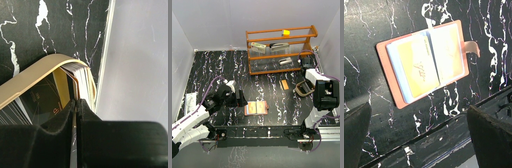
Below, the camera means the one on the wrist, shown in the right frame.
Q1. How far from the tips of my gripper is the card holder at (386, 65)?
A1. roughly 108 millimeters

